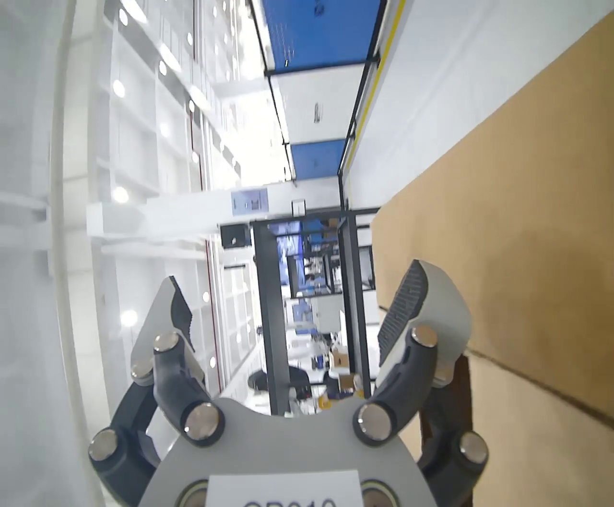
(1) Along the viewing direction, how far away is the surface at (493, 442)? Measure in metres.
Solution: 0.119
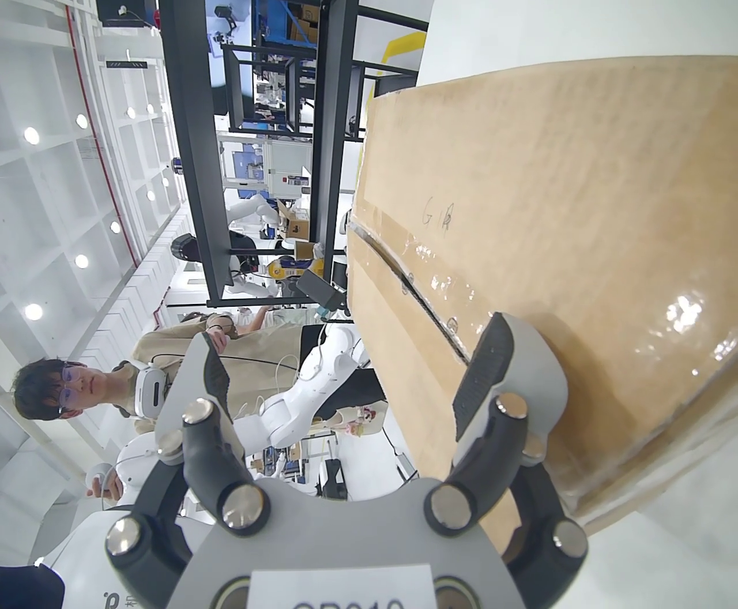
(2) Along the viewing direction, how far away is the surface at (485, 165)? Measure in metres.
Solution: 0.127
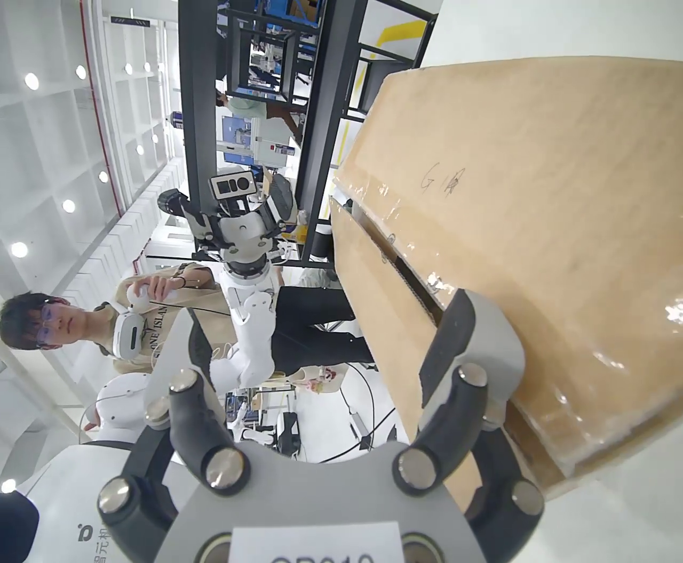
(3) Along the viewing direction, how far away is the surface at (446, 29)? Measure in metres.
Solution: 0.389
